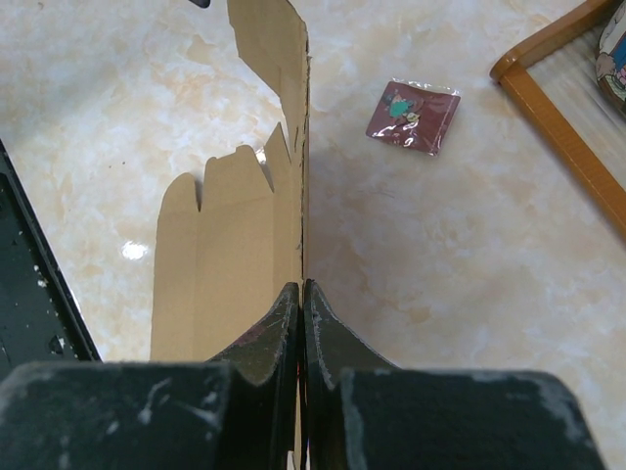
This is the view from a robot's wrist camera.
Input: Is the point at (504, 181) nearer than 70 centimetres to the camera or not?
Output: yes
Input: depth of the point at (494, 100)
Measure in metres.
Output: ~0.352 metres
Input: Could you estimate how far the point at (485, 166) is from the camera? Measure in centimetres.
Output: ~34.3 centimetres
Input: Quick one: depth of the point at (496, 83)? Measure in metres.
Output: ~0.354 metres
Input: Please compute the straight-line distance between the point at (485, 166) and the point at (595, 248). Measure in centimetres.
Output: ~11.2 centimetres
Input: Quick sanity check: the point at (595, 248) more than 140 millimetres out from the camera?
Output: yes
